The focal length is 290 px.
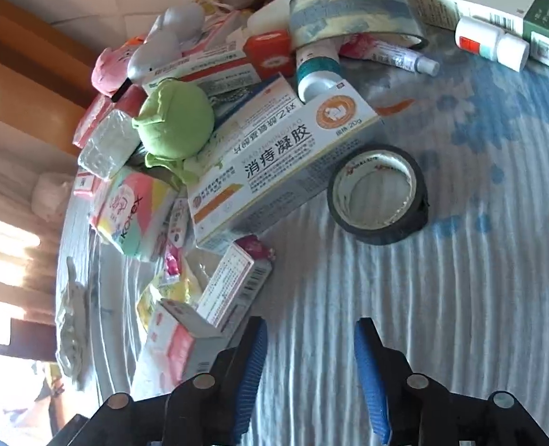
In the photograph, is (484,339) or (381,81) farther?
(381,81)

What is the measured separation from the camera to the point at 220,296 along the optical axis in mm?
184

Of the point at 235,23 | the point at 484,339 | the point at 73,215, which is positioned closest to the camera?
the point at 484,339

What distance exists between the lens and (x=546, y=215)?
0.10 metres

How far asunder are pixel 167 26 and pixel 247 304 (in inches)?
12.07

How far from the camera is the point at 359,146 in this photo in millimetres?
163

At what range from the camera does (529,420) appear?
1.55 inches

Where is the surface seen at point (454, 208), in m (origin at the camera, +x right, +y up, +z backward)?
(0.095, 0.009, -0.137)

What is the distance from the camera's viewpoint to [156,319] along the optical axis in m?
0.14

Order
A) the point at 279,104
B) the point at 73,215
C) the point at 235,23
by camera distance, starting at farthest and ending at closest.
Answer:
the point at 73,215 → the point at 235,23 → the point at 279,104

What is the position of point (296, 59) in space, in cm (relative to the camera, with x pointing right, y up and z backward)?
(1.5, 14.3, -23.0)

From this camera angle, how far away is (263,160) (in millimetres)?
187

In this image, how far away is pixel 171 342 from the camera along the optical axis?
133mm

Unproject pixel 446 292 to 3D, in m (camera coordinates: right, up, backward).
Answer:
(0.086, -0.034, -0.127)

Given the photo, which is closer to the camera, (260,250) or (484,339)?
(484,339)

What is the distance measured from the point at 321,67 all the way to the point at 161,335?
0.20 metres

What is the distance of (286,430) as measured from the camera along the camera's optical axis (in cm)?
15.0

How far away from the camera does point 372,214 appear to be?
16.4 centimetres

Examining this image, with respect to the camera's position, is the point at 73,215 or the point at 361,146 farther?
the point at 73,215

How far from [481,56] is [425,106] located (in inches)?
2.65

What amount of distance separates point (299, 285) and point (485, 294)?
0.11m

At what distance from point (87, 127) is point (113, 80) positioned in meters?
0.11

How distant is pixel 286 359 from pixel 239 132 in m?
0.17
